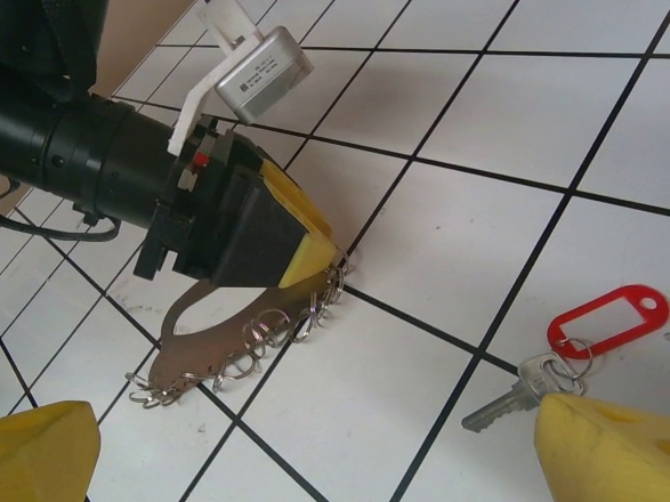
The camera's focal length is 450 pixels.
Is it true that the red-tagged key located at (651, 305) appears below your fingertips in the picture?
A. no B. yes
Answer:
A
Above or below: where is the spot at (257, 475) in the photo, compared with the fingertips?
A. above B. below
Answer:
B
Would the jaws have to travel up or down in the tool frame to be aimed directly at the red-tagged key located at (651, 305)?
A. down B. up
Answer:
A
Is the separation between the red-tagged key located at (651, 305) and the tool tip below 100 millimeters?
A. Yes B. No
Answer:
B
